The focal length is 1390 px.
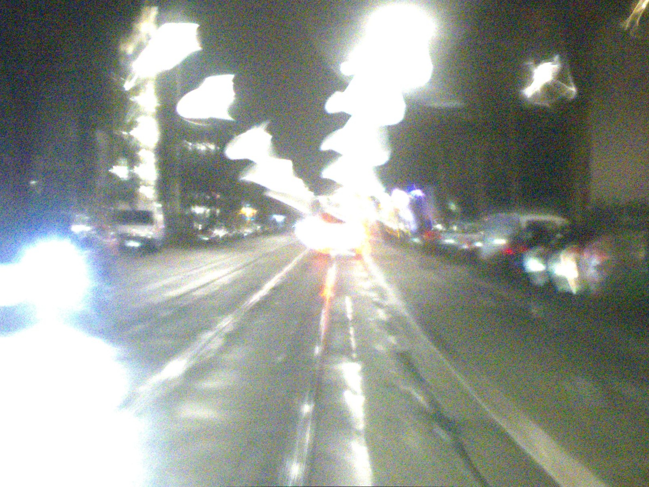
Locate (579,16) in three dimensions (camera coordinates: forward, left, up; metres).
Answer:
(38.66, -7.12, 6.28)

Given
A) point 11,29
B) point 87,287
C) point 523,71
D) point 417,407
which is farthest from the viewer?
point 11,29

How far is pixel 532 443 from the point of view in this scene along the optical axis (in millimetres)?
9605

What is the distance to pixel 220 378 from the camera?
1310cm

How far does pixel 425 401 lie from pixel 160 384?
8.28 ft

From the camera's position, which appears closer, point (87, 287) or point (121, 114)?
point (87, 287)

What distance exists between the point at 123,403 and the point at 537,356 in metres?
6.04

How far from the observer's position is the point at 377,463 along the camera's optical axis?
8.72 m

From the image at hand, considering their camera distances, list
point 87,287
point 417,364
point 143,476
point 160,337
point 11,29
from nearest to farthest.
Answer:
1. point 143,476
2. point 417,364
3. point 160,337
4. point 87,287
5. point 11,29

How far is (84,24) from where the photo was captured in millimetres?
40575

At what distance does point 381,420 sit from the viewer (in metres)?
10.6

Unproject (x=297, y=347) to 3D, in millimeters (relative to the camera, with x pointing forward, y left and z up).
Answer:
(15769, 302, -1172)

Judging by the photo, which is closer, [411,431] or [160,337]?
[411,431]

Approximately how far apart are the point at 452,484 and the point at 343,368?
595cm

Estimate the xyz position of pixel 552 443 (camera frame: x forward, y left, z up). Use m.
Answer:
(9.54, -1.57, -1.36)

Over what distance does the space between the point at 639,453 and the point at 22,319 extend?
43.9ft

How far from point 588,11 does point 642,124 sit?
114 feet

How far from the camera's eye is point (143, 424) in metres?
10.0

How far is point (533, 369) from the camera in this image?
14.2 metres

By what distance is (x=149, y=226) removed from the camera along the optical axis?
63618 mm

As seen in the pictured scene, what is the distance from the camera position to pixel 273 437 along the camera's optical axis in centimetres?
980

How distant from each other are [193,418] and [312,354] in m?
5.20
